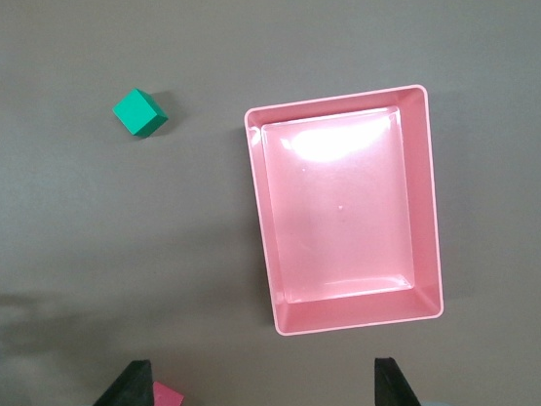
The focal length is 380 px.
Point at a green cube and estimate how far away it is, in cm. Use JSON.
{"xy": [140, 113], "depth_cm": 54.8}
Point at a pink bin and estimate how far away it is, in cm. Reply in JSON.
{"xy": [343, 174], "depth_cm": 60.2}
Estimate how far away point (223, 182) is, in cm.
61.1
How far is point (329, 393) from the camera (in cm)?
66.7
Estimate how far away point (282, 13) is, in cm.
56.6
